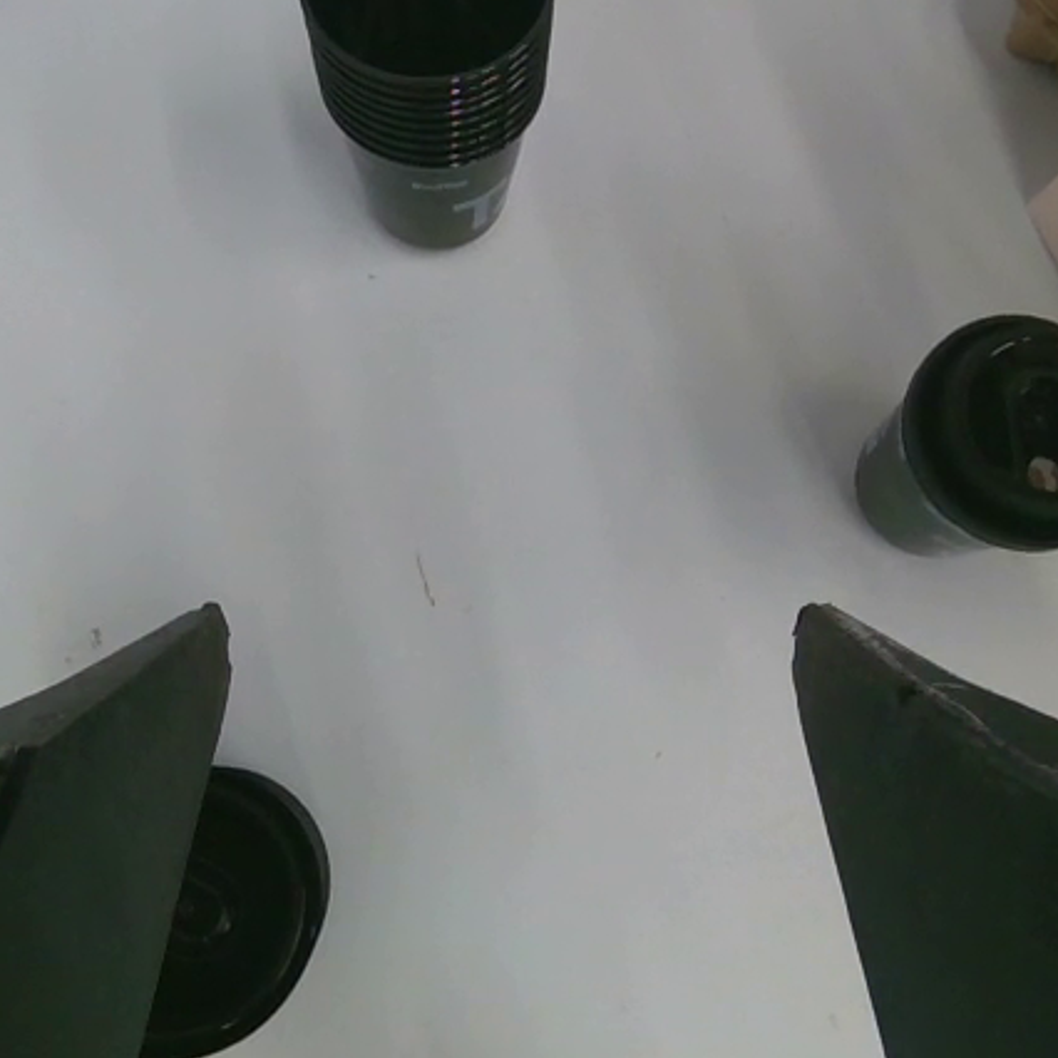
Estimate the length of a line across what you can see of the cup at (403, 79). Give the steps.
Actual size: about 8.2 cm
Edge pixels: (319, 79), (545, 79)
Apparent size = 545 - 319 = 226 px
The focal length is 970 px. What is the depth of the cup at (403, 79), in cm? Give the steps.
Distance = focal length * actual size / apparent size = 970 * 8.2 / 226 = 35.2 cm
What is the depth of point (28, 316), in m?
0.437
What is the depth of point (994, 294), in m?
0.469
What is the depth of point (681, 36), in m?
0.493
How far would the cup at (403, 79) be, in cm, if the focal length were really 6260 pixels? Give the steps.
Distance = focal length * actual size / apparent size = 6260 * 8.2 / 226 = 227.1 cm
